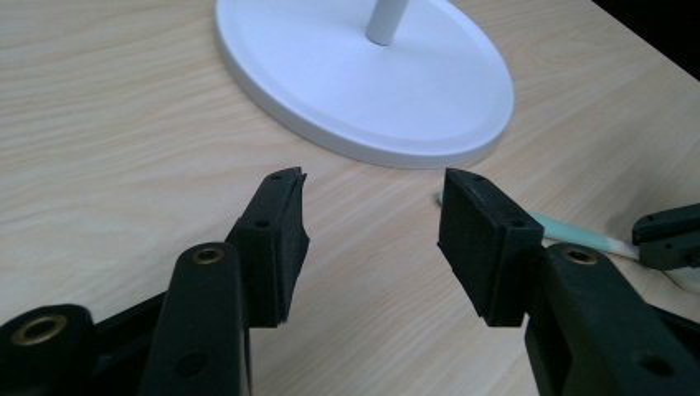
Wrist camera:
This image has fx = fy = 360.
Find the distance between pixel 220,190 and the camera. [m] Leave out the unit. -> 0.161
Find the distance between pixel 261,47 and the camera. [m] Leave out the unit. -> 0.205
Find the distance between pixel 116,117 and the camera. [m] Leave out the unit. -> 0.165
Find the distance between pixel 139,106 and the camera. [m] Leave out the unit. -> 0.172
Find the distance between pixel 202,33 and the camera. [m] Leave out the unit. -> 0.213
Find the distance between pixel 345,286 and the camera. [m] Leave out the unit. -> 0.154
